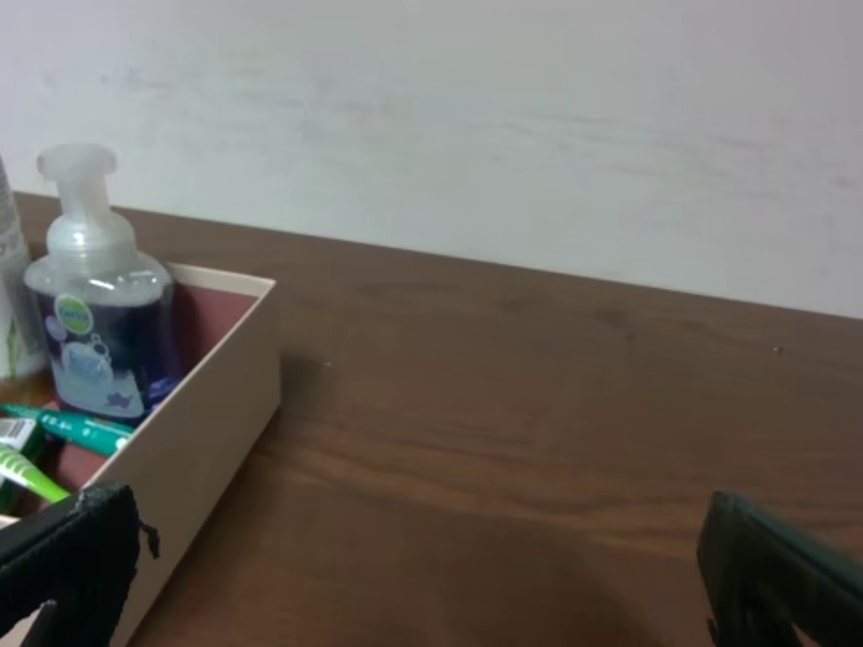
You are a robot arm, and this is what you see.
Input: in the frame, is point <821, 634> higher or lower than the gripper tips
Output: In the frame, point <821, 634> appears lower than the gripper tips.
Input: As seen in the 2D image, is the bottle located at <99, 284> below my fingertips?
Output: No.
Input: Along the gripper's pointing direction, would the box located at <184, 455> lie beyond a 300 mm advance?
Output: no
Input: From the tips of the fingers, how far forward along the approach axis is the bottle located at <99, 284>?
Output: Still 201 mm.
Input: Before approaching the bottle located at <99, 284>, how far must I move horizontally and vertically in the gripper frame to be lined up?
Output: The sideways and vertical offset from the gripper's axis to the bottle located at <99, 284> is 159 mm left and 34 mm down.
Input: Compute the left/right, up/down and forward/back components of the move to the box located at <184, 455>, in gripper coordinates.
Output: Measured from the fingertips in the gripper frame, the box located at <184, 455> lies 103 mm left, 92 mm down and 140 mm forward.
